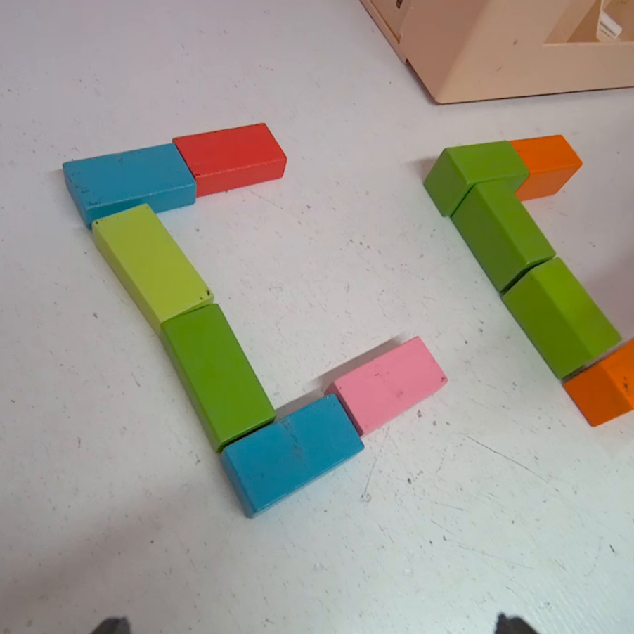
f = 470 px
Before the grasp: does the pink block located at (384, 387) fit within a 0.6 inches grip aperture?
no

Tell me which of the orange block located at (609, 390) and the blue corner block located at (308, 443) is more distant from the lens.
the orange block

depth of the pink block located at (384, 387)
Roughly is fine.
roughly 9 inches

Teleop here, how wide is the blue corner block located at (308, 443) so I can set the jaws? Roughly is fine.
roughly 1 inch

